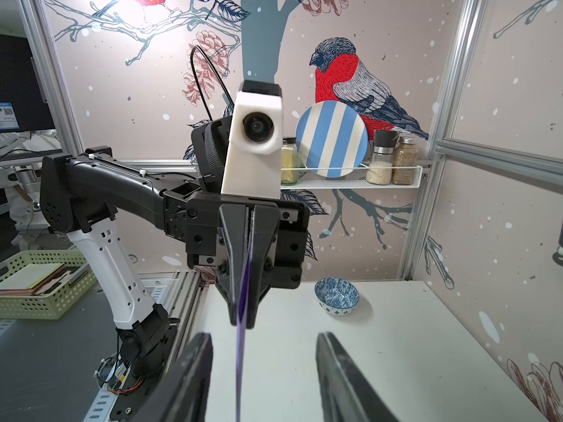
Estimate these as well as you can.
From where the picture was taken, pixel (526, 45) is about 51.8cm away.
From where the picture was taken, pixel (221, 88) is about 61.7cm away.
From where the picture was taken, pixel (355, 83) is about 65.5cm away.
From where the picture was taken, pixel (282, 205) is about 20.4cm away.
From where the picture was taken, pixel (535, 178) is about 51.6cm away.
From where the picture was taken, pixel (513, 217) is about 56.4cm away.
